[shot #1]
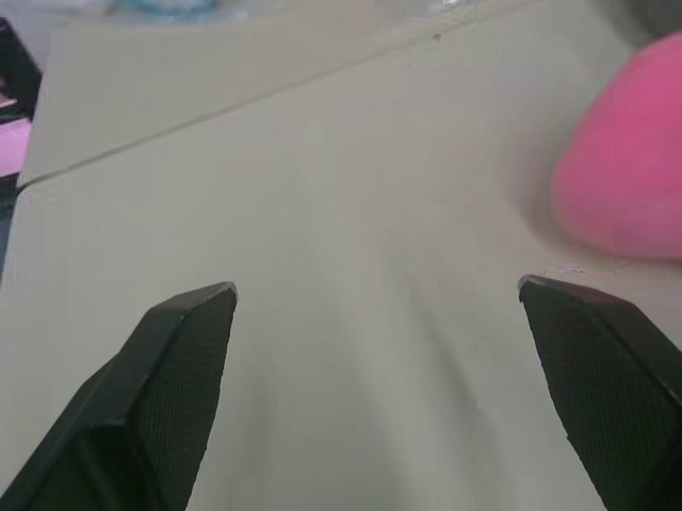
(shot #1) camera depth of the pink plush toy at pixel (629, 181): 6 inches
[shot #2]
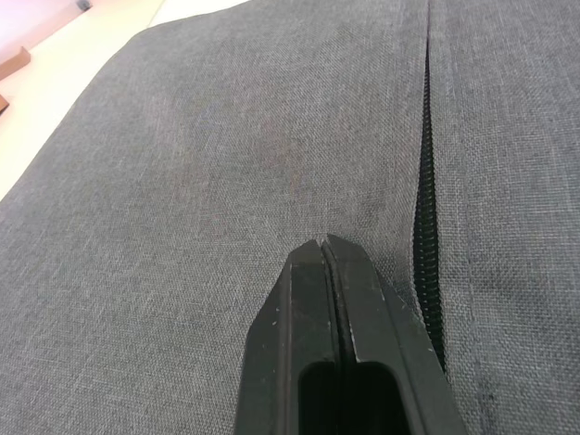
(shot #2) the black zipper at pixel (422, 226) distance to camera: 3 inches
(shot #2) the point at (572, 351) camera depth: 3 inches
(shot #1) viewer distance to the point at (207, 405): 3 inches
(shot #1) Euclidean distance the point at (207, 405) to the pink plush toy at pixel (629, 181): 7 inches
